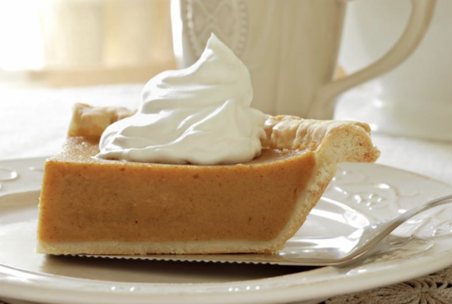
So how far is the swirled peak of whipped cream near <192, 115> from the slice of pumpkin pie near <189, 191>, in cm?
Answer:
About 2.9 centimeters.
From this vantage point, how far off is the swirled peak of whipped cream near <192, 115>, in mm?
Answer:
Looks like 344 millimeters.
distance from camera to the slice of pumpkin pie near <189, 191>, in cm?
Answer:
Around 33.0 centimeters.
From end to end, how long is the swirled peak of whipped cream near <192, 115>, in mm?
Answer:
That's around 58 millimeters.
